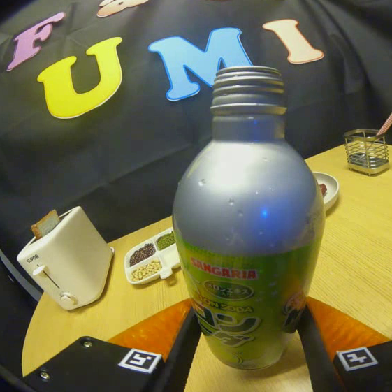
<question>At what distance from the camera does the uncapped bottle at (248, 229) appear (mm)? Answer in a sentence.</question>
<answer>Along the camera's viewing axis, the uncapped bottle at (248, 229) is 68 millimeters out.</answer>
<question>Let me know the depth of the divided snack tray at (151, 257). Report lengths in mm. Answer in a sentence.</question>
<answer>The divided snack tray at (151, 257) lies at roughly 416 millimeters from the camera.</answer>
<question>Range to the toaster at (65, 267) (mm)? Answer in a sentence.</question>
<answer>The distance between the lens and the toaster at (65, 267) is 327 millimeters.</answer>
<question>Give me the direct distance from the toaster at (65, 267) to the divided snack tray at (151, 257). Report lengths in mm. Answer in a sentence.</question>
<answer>The real-world distance between the toaster at (65, 267) and the divided snack tray at (151, 257) is approximately 168 millimeters.</answer>
